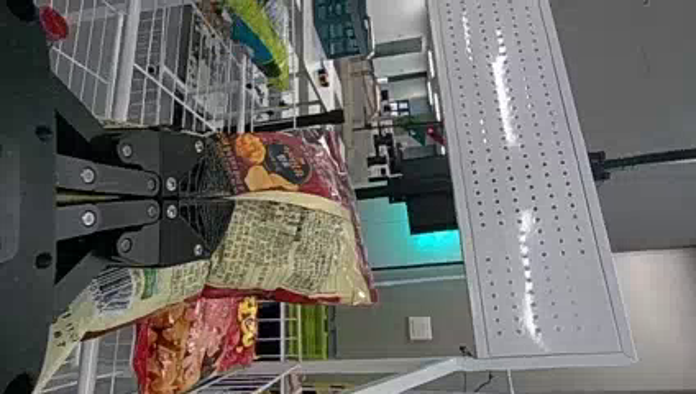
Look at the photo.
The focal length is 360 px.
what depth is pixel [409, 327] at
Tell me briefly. Somewhere near 2.04 meters.
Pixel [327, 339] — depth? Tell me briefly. 1.83 meters, roughly.
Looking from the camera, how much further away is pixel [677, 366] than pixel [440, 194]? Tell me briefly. 0.29 meters, approximately.
